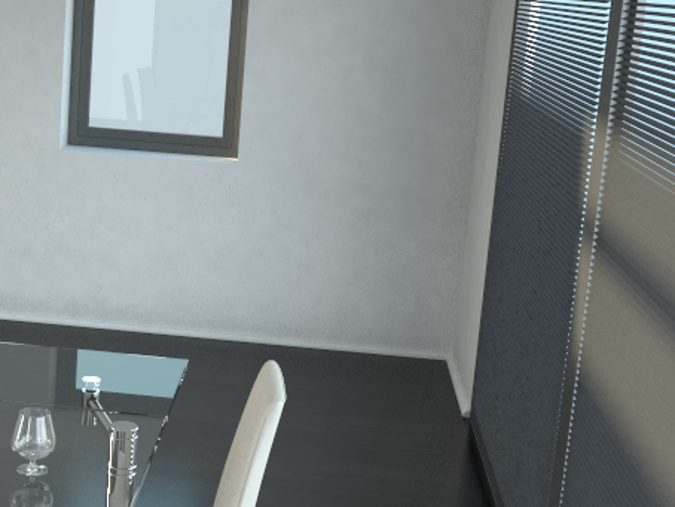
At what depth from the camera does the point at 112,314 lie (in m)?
6.68

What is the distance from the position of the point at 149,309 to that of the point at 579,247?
131 inches

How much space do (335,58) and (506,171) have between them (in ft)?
4.75

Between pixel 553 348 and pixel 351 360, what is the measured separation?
2606 mm

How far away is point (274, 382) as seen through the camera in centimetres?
288

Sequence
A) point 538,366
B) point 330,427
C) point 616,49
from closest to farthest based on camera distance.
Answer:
point 616,49 < point 538,366 < point 330,427

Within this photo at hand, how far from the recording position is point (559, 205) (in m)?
4.08

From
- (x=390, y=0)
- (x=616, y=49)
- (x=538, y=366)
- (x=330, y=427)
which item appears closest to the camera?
(x=616, y=49)

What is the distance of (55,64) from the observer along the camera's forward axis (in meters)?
6.42

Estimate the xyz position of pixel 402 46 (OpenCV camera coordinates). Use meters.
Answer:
(0.31, -1.00, 6.42)

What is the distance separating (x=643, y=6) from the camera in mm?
3371

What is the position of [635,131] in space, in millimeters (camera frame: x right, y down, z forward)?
(699, -289, 3217)

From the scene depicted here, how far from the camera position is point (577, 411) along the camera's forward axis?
142 inches

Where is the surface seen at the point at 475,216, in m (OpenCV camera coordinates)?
(0.63, -0.17, 6.26)

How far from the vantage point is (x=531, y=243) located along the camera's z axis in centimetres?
455

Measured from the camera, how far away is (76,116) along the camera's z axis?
6.68m

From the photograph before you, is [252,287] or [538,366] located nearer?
[538,366]

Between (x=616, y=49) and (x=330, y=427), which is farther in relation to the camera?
(x=330, y=427)

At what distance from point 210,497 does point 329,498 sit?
432 mm

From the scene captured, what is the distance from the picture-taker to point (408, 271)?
6.64 meters

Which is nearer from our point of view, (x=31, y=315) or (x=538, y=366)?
(x=538, y=366)

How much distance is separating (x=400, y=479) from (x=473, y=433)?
27.5 inches

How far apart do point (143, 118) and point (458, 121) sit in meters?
1.59
